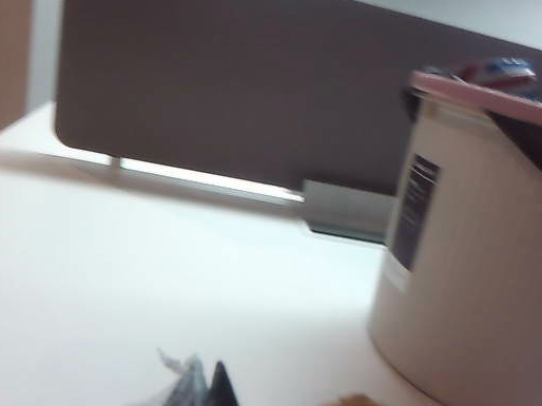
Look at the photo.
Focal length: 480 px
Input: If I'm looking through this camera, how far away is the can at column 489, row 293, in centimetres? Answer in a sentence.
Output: From where the picture was taken, the can at column 489, row 293 is about 38.4 cm away.
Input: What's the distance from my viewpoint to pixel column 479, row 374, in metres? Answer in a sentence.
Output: From the viewpoint of this photo, pixel column 479, row 374 is 0.408 m away.
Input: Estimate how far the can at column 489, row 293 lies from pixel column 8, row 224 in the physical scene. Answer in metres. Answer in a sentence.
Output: The distance from pixel column 8, row 224 to the can at column 489, row 293 is 0.504 m.
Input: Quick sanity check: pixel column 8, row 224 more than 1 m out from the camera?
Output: no
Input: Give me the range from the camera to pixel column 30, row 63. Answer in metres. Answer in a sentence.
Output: In this image, the depth of pixel column 30, row 63 is roughly 1.709 m.
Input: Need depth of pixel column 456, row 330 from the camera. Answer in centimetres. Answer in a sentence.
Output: In camera coordinates, pixel column 456, row 330 has a depth of 40.6 cm.
